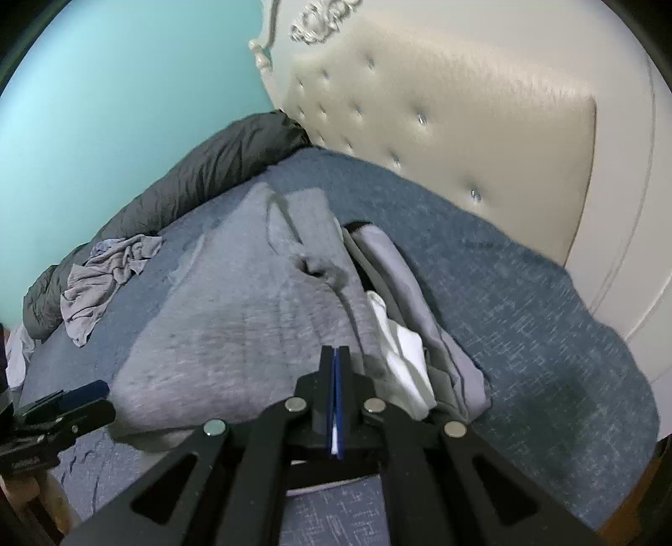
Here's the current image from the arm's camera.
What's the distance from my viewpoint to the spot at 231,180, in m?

Close to 0.79 meters.

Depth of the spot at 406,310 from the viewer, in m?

0.22 meters, roughly.

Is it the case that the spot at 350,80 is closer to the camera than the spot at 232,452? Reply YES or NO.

NO

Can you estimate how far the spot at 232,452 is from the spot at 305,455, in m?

It comes to 0.02 meters.

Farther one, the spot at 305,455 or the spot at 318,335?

It's the spot at 318,335.

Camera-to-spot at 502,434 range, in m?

0.14 meters or so.

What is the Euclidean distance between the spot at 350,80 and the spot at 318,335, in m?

They're about 0.49 meters apart.

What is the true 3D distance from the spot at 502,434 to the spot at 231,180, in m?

It comes to 0.94 meters.

